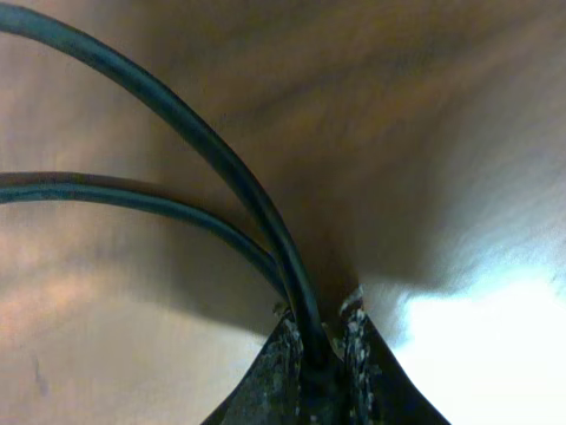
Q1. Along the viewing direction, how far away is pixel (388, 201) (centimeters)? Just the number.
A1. 8.6

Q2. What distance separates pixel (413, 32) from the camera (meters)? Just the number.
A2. 0.075

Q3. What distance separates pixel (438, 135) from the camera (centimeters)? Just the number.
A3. 7.9

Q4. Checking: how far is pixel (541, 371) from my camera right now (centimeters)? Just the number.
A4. 8.9

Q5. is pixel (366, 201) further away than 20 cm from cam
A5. nope

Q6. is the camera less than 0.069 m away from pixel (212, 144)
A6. nope

